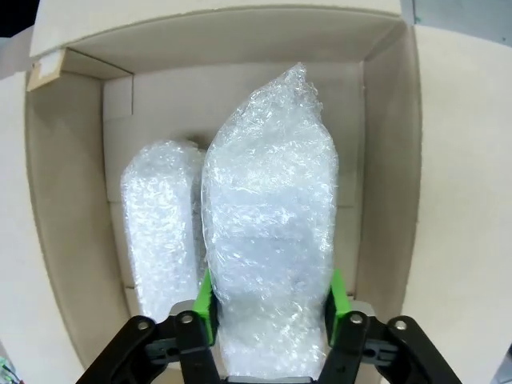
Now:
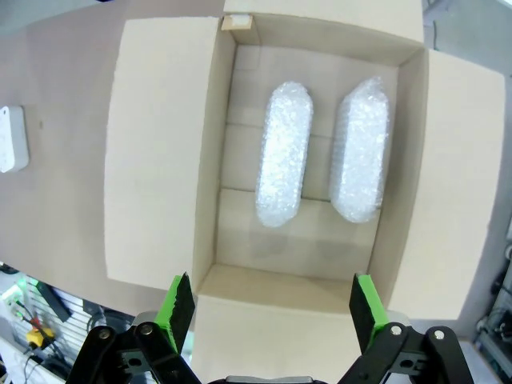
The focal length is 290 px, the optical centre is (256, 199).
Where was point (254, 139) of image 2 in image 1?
hidden
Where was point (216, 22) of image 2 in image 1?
[23, 79]
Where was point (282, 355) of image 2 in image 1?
out of view
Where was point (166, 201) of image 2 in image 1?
[41, 338]
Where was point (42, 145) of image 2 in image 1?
out of view
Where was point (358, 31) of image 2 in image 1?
[256, 16]
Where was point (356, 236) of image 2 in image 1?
hidden
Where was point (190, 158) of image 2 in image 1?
[43, 292]
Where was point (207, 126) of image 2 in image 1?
[54, 240]
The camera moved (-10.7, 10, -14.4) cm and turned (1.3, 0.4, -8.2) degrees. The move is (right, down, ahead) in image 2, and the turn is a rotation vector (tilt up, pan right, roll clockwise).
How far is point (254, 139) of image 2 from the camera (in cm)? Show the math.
In image 1: hidden, so can't triangulate
Depth by eye ≈ 41.4 cm
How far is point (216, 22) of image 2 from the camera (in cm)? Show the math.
In image 1: (23, 79)
Lens distortion: too large to triangulate
Depth by eye ≈ 28.9 cm
